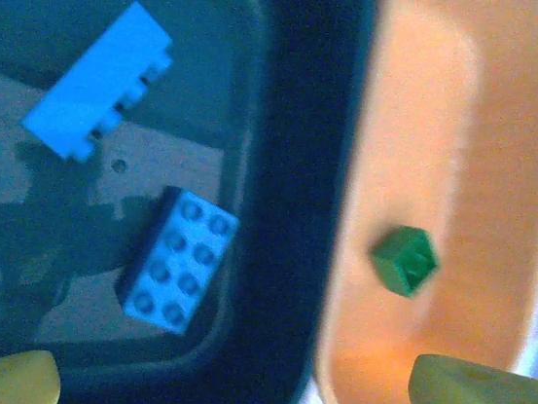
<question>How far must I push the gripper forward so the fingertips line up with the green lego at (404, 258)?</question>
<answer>5.3 in</answer>
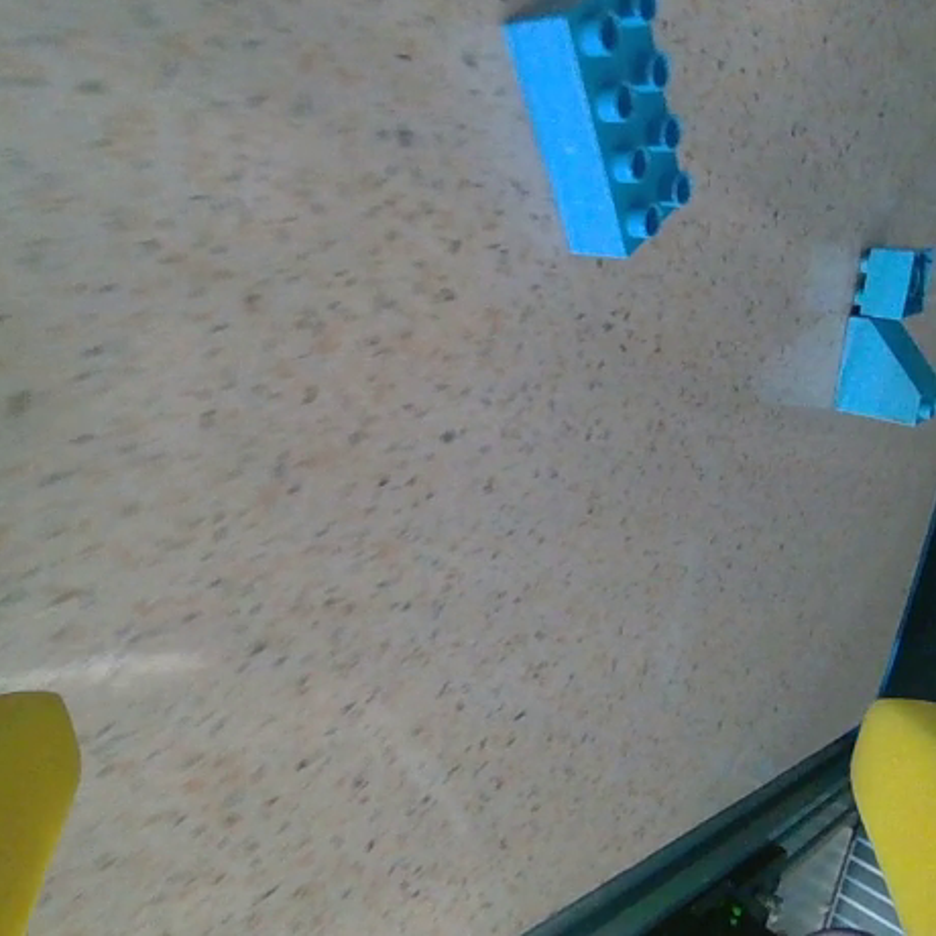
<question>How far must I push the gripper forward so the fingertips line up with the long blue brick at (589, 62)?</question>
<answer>5.3 in</answer>
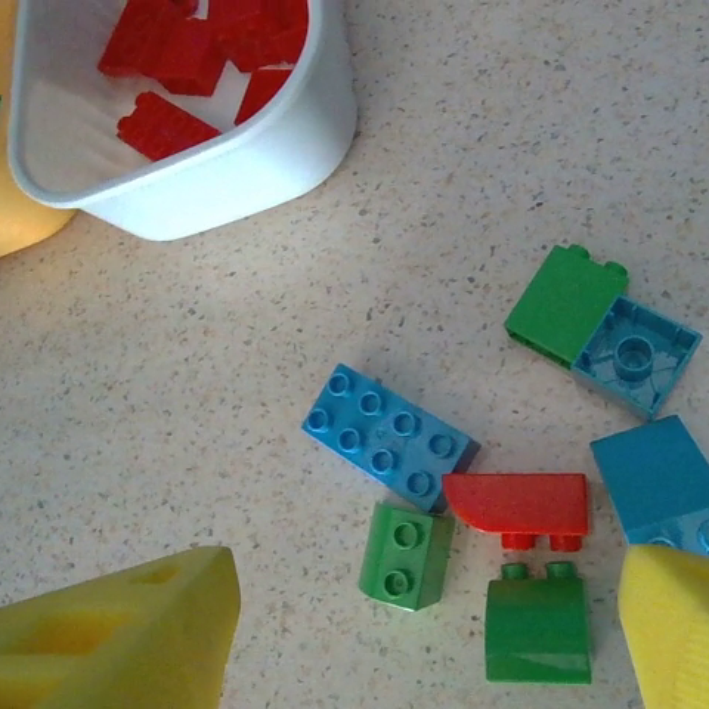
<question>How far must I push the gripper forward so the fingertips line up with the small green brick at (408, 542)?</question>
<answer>3.2 in</answer>
